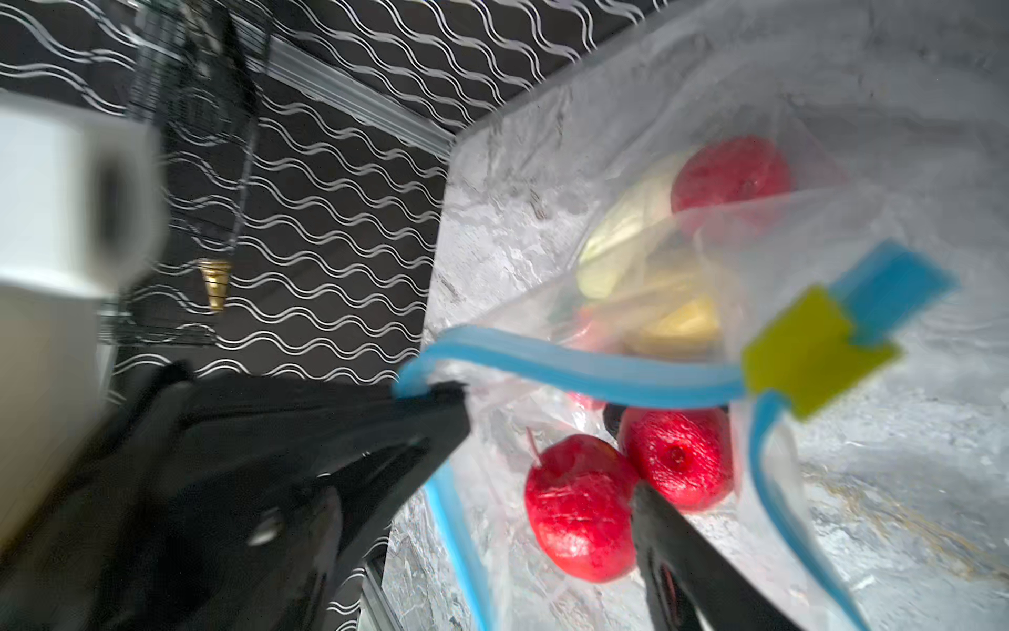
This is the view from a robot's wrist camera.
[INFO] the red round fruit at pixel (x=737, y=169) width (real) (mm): 39
